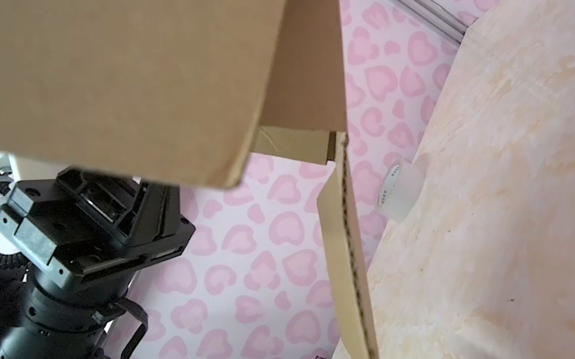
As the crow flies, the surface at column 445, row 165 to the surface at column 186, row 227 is 0.40 m.
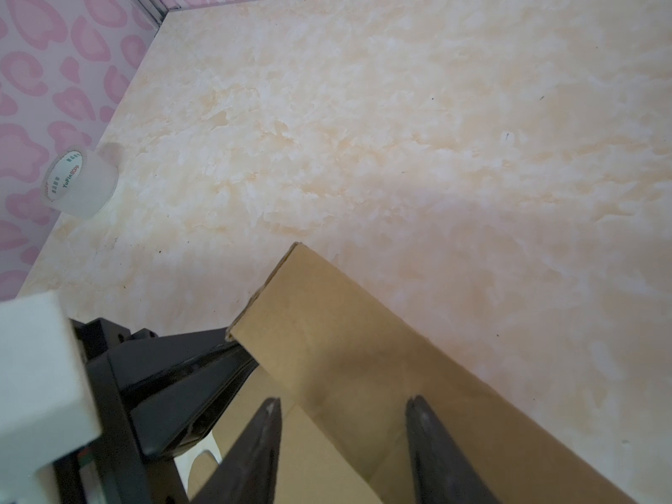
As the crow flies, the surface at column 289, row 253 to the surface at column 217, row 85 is 0.43 m.
